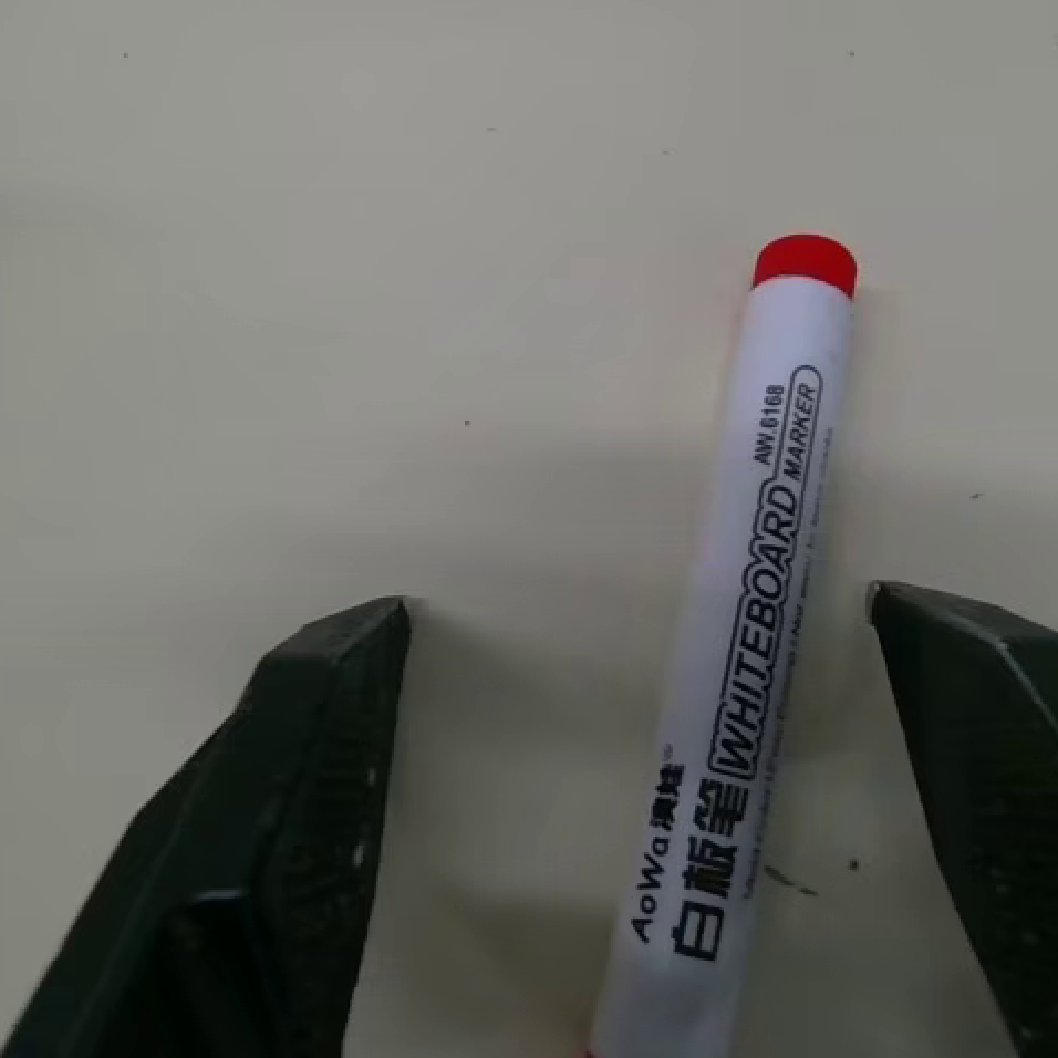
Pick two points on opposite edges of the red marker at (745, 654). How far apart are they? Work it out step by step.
Physical span ≈ 1.3 cm
Endpoints: (678, 640), (788, 663)
Apparent span = √((788 − 678)² + (663 − 640)²) = 112 px
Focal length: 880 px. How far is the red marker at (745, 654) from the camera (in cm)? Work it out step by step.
Depth = focal length × physical span ÷ apparent span = 880 × 1.3 ÷ 112 = 10.2 cm
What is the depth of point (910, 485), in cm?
11.5
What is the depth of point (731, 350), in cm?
12.0
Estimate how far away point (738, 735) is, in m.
0.10
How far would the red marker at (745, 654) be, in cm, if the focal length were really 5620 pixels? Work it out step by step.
Depth = focal length × physical span ÷ apparent span = 5620 × 1.3 ÷ 112 = 65.2 cm
